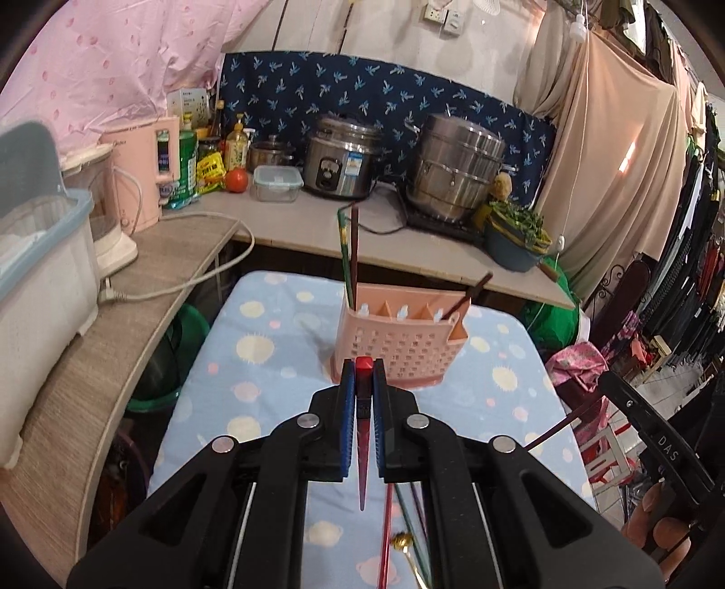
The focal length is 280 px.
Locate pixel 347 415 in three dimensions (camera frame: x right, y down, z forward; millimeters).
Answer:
(-5, 38, 81)

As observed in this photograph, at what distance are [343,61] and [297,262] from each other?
811mm

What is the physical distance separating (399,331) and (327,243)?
0.38m

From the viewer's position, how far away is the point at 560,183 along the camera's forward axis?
2.998 feet

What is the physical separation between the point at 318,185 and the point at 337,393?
83.9cm

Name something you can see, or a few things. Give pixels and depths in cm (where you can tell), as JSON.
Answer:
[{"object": "pink kettle", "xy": [143, 177], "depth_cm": 41.9}, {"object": "brown chopstick", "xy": [355, 255], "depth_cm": 33.8}, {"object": "gold spoon", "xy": [401, 539]}, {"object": "steel steamer pot", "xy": [458, 172], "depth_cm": 71.6}, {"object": "red chopstick", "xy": [361, 453]}, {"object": "pink perforated utensil holder", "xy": [401, 345], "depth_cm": 35.8}]

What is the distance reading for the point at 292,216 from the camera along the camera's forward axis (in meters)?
0.72

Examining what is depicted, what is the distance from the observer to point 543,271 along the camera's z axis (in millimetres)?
906

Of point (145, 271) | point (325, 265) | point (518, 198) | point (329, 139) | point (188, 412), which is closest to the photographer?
point (188, 412)

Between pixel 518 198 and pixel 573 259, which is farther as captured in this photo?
pixel 573 259

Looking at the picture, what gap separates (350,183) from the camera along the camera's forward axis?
83.8cm

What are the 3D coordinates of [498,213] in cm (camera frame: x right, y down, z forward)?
(42.1, -25.2, 77.2)

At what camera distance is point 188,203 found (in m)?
0.64

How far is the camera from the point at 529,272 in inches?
33.84

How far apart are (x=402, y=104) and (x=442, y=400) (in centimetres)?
103.0

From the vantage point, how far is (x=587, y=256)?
3.555 feet

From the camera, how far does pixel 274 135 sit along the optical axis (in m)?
0.91

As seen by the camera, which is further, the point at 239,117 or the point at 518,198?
the point at 518,198
